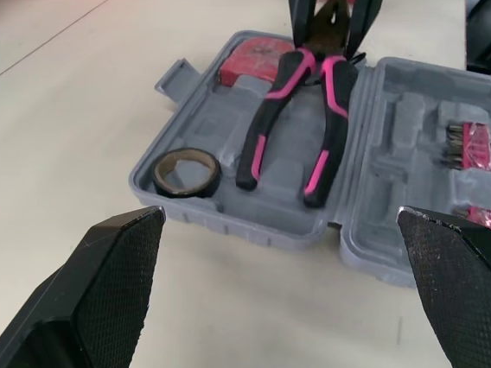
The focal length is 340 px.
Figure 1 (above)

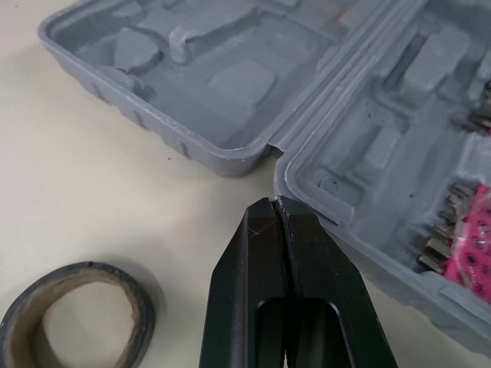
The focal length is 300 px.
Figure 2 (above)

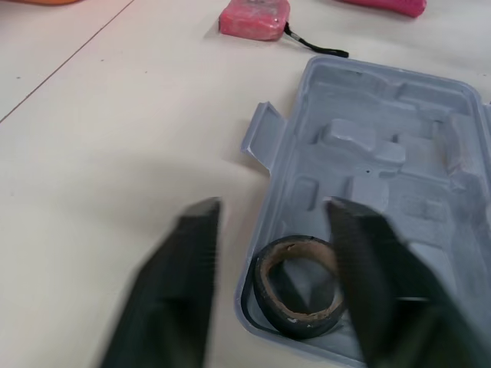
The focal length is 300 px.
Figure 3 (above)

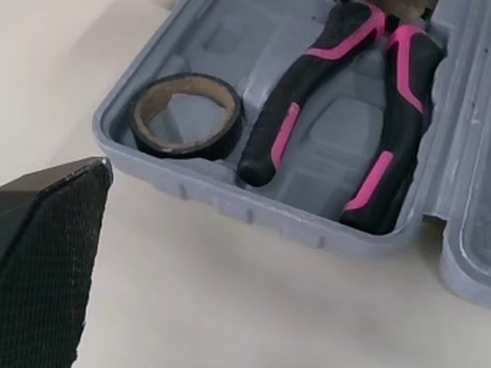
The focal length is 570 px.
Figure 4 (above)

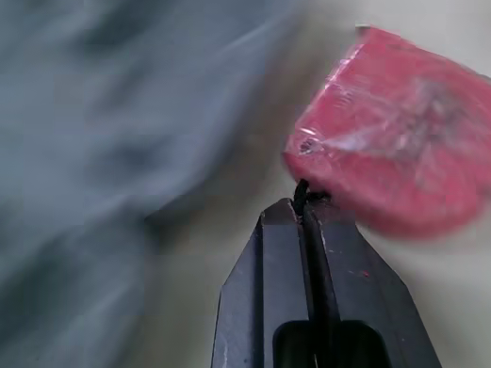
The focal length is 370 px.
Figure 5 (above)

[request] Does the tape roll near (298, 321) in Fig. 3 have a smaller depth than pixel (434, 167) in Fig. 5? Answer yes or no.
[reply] no
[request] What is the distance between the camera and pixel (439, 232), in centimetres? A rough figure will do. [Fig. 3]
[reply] approx. 16 cm
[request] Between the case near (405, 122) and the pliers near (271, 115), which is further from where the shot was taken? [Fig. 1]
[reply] the case
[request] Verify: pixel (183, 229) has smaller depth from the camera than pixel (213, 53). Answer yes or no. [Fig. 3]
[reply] yes
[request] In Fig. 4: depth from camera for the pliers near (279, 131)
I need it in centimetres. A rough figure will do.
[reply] approx. 20 cm
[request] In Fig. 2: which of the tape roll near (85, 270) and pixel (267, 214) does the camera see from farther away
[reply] the tape roll near (85, 270)
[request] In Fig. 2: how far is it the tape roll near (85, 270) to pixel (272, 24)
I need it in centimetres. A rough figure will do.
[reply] approx. 16 cm
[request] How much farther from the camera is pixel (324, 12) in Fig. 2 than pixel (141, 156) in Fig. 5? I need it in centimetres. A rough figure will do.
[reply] 7 cm
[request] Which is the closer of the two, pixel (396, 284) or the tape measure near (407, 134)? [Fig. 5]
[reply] pixel (396, 284)
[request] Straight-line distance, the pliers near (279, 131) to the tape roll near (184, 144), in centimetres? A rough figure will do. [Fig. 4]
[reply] approx. 3 cm
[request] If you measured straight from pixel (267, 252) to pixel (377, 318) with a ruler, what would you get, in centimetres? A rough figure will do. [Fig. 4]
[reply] approx. 4 cm
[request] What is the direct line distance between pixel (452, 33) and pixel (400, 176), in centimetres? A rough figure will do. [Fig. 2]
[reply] approx. 11 cm
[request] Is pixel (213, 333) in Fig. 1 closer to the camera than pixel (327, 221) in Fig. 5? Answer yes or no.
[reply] no
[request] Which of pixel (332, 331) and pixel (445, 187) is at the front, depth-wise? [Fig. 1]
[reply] pixel (332, 331)
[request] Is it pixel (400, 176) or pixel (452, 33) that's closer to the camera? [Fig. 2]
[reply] pixel (400, 176)
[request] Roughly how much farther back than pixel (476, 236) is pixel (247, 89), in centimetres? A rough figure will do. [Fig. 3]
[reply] approx. 7 cm
